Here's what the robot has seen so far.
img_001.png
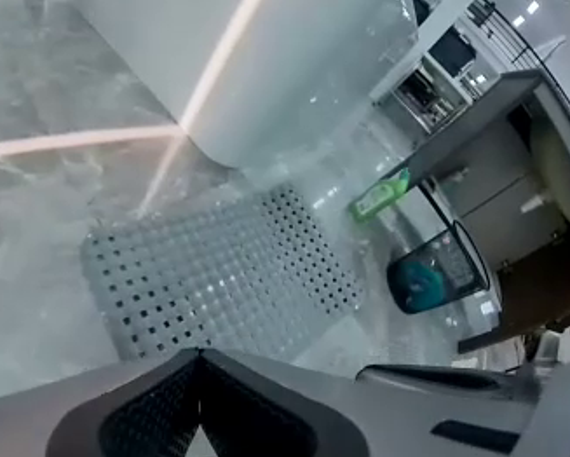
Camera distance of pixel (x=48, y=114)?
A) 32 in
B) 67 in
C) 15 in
C) 15 in

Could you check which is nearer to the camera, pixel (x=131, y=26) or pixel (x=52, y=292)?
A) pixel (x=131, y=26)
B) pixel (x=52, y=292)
B) pixel (x=52, y=292)

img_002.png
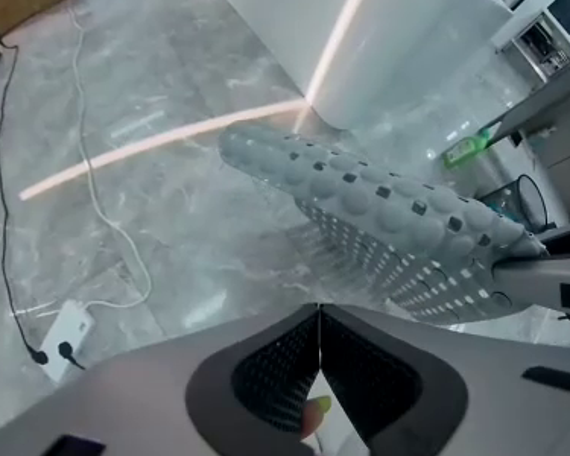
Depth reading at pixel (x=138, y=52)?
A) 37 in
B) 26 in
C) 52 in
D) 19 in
B) 26 in

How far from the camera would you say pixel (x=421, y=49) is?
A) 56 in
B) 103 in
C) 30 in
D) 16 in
D) 16 in

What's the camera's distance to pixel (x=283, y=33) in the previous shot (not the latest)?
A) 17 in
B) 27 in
A) 17 in

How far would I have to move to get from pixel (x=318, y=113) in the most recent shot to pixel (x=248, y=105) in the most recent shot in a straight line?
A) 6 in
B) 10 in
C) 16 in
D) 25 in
B) 10 in

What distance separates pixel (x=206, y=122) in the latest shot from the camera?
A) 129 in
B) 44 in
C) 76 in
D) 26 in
D) 26 in

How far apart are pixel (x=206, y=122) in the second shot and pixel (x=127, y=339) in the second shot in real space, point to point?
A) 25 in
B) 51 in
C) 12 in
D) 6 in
A) 25 in

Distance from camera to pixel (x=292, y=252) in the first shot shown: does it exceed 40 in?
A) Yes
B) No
B) No

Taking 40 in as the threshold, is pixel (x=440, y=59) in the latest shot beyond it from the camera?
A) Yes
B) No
B) No

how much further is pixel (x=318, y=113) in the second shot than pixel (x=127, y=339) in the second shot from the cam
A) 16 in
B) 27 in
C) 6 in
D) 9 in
D) 9 in

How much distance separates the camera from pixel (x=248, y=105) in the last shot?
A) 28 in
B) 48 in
A) 28 in

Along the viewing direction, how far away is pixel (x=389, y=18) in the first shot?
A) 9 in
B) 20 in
B) 20 in

